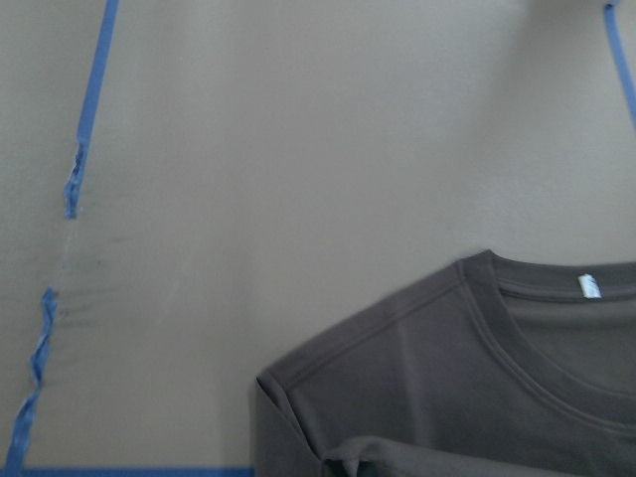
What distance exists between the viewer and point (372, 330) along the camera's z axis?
0.909ft

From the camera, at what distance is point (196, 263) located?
0.288 meters

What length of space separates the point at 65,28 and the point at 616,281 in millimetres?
429

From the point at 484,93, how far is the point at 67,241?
306 millimetres

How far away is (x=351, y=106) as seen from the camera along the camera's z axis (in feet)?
1.096

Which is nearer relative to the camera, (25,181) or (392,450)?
(392,450)

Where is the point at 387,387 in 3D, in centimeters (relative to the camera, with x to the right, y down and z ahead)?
(3.9, 8.4, 26.5)

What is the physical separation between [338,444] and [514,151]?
0.751 feet

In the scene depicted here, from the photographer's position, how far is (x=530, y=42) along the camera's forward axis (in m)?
0.364

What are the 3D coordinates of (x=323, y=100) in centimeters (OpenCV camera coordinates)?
(0.4, -10.2, 33.5)

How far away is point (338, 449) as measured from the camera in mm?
252

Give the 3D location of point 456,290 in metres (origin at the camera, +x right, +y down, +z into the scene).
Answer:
(0.086, 0.031, 0.287)

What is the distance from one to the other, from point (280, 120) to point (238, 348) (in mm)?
160

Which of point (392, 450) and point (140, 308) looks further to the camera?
point (140, 308)

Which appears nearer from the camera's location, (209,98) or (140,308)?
(140,308)

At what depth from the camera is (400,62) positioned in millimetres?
351

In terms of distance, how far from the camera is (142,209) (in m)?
0.299

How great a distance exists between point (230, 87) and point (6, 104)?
15.5 centimetres

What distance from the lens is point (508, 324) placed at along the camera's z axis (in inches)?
11.07

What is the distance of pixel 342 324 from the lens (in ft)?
0.912

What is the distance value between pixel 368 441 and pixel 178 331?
125 mm
